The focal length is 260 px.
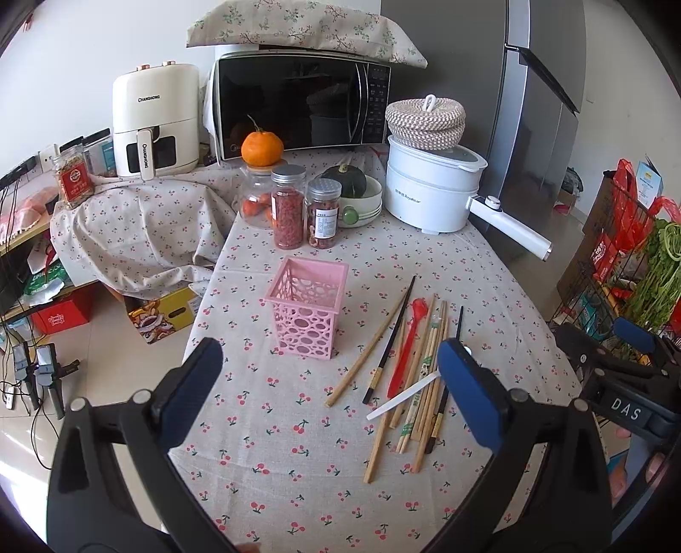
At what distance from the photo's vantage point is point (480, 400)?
69 millimetres

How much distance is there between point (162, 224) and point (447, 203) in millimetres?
640

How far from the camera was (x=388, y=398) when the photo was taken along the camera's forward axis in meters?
0.274

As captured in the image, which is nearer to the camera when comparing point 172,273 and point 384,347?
point 384,347

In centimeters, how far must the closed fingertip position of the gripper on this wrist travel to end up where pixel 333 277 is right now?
18.4

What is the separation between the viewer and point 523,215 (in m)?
0.750

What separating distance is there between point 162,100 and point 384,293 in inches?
24.38

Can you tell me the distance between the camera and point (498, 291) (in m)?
0.421

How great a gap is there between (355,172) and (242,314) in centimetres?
36.3

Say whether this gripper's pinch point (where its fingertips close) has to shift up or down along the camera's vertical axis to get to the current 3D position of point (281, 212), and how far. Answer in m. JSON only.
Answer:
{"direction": "up", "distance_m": 0.128}

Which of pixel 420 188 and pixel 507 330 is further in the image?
pixel 420 188

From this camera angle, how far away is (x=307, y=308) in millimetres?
250

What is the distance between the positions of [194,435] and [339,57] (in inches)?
29.92

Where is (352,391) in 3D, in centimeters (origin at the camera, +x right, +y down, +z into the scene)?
(2.7, 14.5, 28.1)

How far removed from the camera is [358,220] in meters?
0.517

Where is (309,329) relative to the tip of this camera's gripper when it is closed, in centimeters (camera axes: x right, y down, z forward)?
(-2.1, 3.2, 14.8)

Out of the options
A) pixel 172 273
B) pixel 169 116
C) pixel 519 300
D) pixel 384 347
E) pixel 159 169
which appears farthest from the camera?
pixel 172 273

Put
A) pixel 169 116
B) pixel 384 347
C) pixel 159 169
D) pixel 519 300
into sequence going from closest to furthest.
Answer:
pixel 384 347 < pixel 519 300 < pixel 169 116 < pixel 159 169

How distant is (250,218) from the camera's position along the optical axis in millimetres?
534

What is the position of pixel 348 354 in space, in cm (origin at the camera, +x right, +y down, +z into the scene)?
(2.5, 11.2, 32.2)

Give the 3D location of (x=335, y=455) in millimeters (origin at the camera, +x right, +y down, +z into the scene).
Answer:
(6, 193, 219)

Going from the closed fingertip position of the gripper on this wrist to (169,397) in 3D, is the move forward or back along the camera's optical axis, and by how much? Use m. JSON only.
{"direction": "back", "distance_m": 0.066}

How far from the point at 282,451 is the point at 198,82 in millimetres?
754

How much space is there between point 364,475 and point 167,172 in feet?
2.241

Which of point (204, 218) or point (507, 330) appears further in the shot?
point (204, 218)

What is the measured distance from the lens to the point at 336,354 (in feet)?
1.055

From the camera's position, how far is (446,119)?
1.273 ft
